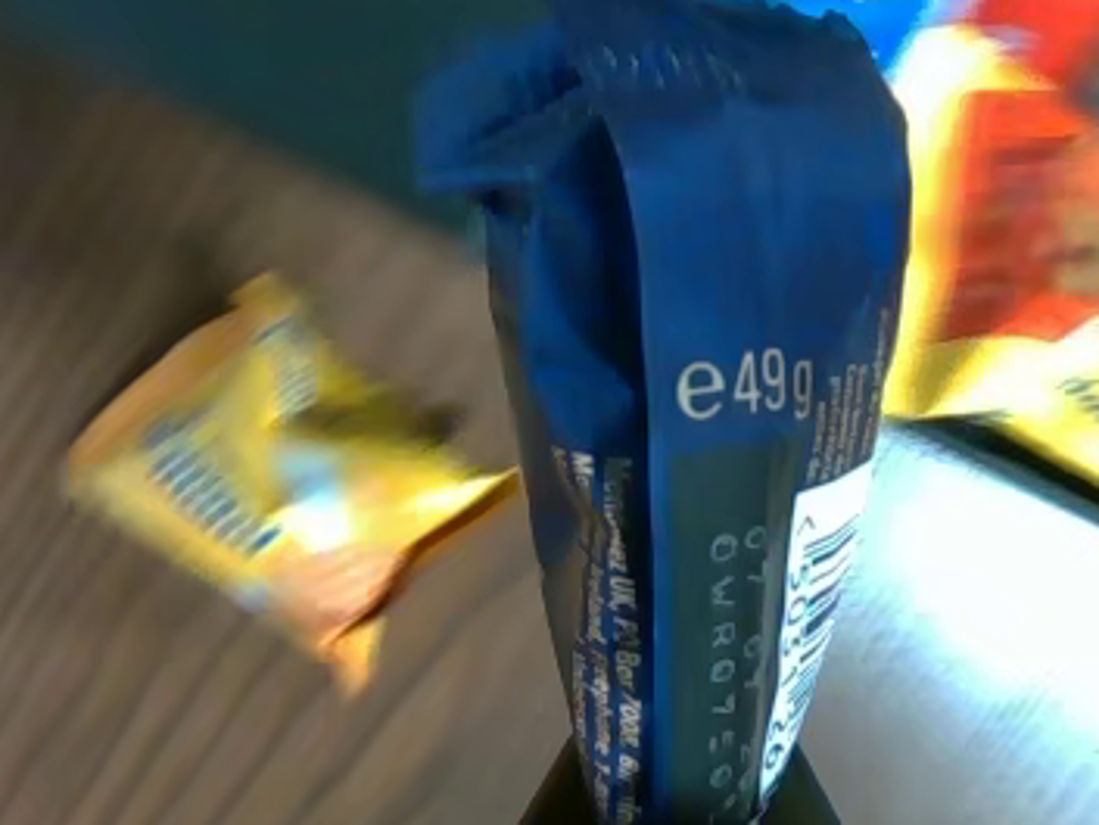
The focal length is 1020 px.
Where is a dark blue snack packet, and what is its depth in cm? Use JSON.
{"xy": [670, 144], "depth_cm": 5.5}
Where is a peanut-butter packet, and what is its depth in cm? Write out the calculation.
Location: (253, 459)
Opposite edges: (151, 370), (410, 560)
Size in the image = √((410 − 151)² + (560 − 370)²) = 321 px
True size ≈ 6.4 cm
Depth = focal length × true size ÷ size in the image = 1020 × 6.4 ÷ 321 = 20.3 cm
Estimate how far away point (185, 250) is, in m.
0.21
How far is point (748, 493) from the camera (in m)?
0.06
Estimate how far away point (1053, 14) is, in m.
0.18
